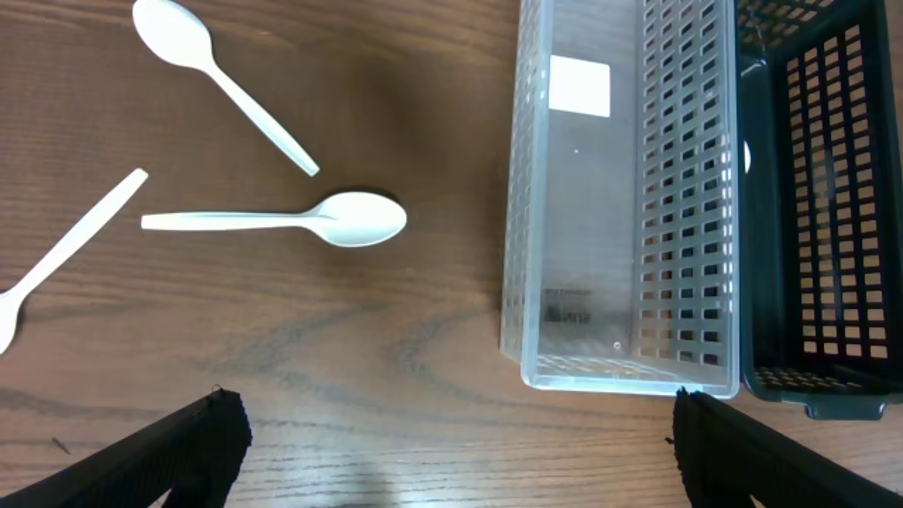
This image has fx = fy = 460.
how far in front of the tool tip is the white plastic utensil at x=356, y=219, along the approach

0.217 metres

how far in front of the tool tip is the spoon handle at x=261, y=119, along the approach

0.249 metres

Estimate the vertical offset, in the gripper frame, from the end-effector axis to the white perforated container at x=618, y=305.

0.114 metres down

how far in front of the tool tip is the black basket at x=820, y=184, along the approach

0.267 metres

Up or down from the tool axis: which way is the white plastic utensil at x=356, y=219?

down

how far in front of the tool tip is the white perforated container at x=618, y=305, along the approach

0.222 metres

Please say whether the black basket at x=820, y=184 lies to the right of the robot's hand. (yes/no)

yes

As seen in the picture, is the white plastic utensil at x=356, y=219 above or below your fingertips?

above

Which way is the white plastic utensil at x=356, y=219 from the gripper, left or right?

left

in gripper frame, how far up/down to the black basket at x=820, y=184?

0.033 metres down

